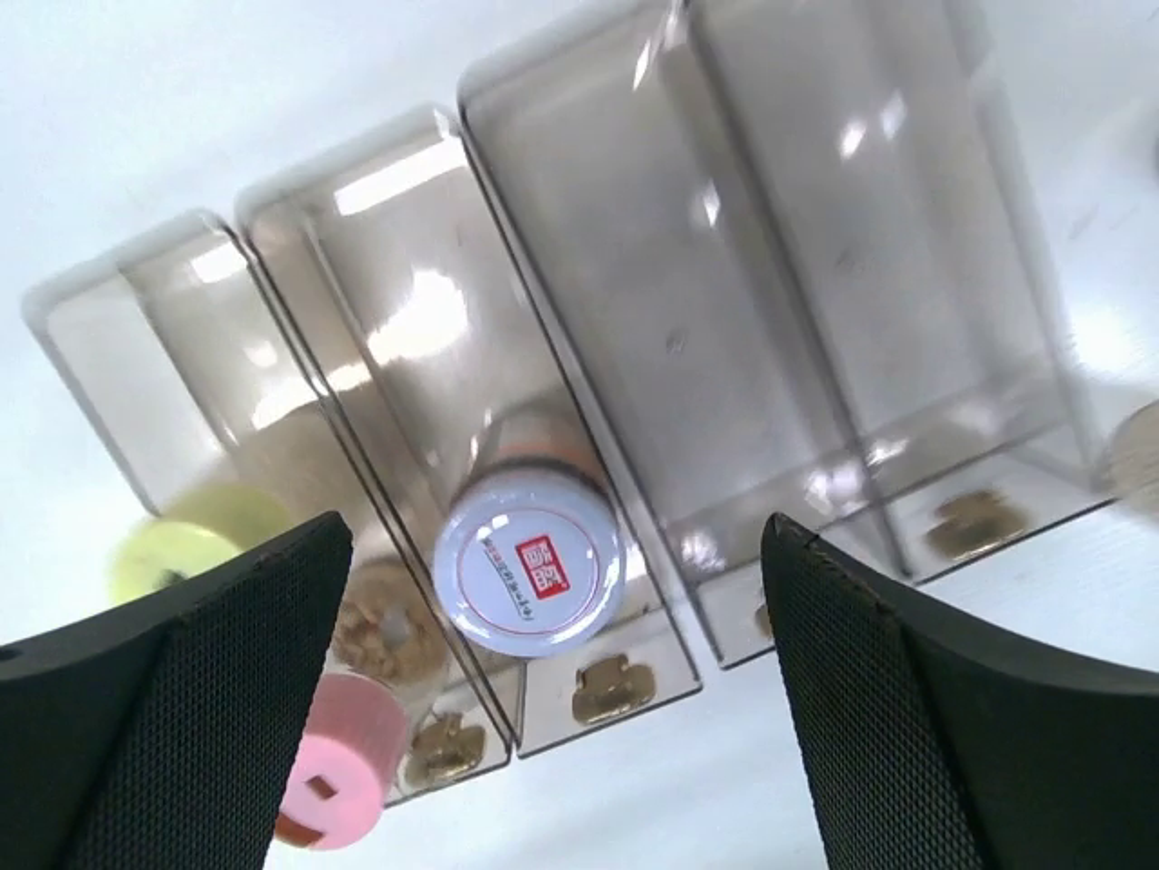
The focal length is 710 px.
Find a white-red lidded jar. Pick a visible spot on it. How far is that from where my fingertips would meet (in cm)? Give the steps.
Where the fingertips would meet: pixel (550, 521), depth: about 14.9 cm
White-red lidded jar: pixel (536, 573), depth: about 22.8 cm
Forward = object depth - fingertip depth = 22.8 - 14.9 = 7.9 cm
Right of the fingertips: about -0.8 cm
Down from the fingertips: about 2.5 cm
Straight-line distance = sqrt(forward^2 + right^2 + down^2) = sqrt(7.9^2 + (-0.8)^2 + 2.5^2) = 8.3 cm
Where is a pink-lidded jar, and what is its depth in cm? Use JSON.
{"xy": [337, 780], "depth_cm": 23.1}
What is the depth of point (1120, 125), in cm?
28.9
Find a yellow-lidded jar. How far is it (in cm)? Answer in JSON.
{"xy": [178, 551], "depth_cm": 21.0}
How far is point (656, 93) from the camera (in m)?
0.281
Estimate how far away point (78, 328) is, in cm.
29.9
